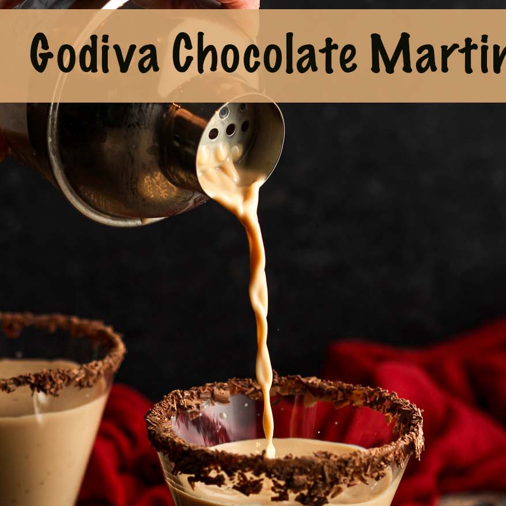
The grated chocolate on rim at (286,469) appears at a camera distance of 19 inches.
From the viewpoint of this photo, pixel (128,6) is 21 inches away.
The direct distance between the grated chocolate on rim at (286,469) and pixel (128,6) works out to 7 inches.
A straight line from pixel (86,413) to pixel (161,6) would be 6 inches long.
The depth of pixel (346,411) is 22 inches.
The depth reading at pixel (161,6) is 21 inches.
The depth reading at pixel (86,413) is 24 inches.
